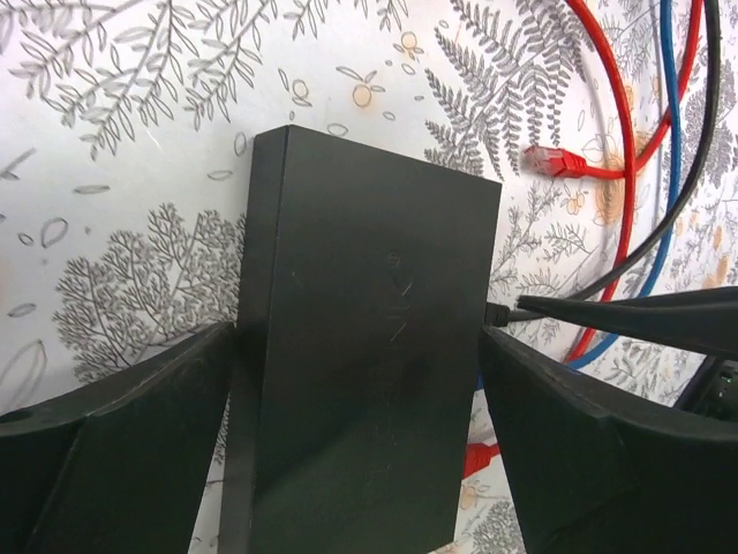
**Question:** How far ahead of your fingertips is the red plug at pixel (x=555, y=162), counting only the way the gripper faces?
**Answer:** 0.114 m

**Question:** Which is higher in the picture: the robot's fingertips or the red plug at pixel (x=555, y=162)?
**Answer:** The red plug at pixel (x=555, y=162)

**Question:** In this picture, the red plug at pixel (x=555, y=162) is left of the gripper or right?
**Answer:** Right

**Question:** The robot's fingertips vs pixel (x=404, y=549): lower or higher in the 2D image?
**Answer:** Higher

